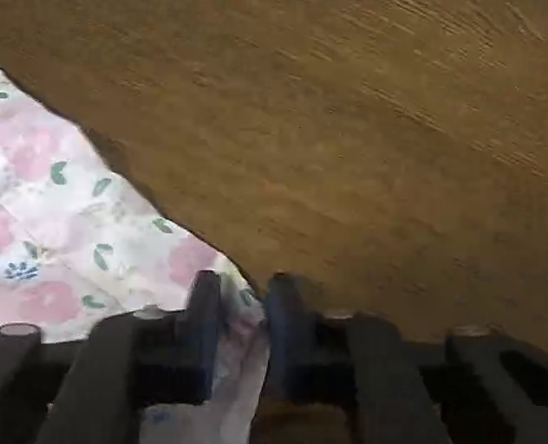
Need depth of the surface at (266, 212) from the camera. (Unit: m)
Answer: 0.192 m
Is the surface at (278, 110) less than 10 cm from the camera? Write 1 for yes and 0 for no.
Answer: 0
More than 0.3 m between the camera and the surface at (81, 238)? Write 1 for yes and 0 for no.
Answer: 0
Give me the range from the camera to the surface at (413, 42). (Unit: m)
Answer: 0.231 m
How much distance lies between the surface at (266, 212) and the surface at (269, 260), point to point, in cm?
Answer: 1.7 cm
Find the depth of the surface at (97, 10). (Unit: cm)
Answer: 23.1 cm
